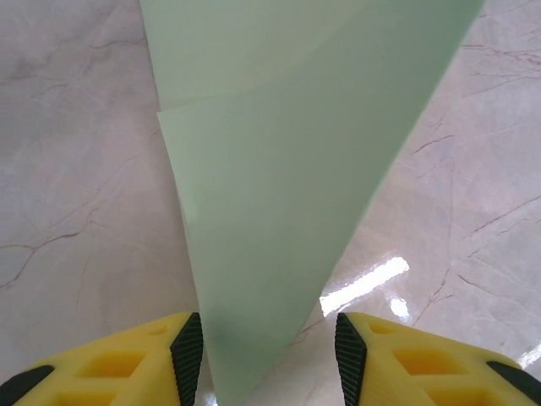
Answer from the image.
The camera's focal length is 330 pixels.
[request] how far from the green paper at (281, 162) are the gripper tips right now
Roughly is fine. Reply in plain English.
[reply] Straight-line range from the fingertips to the green paper at (281, 162): 2 inches.
